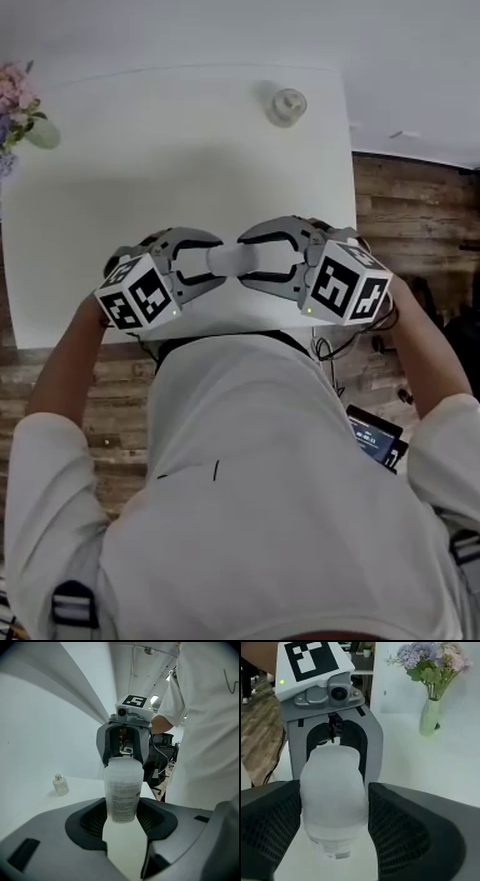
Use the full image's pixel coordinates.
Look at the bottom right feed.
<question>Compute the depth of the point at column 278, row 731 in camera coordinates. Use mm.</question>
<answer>1847</answer>
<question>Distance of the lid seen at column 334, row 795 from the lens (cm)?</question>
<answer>10.0</answer>
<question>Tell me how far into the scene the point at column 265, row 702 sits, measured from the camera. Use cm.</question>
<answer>238.1</answer>
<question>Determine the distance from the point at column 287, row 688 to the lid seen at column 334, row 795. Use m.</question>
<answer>0.117</answer>
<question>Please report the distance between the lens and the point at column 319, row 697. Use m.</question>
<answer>0.164</answer>
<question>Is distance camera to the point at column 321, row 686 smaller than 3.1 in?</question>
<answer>no</answer>
